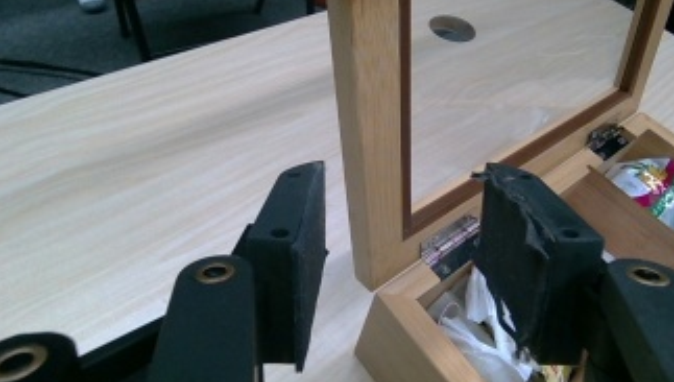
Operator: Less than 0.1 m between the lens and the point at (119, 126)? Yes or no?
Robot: No
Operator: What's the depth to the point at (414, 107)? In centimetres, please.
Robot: 16.8 cm
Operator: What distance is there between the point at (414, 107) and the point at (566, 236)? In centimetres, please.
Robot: 10.2 cm
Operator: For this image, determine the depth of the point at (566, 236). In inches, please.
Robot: 3.0 in
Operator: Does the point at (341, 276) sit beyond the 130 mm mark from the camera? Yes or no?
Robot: Yes
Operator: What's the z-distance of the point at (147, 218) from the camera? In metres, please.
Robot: 0.289 m
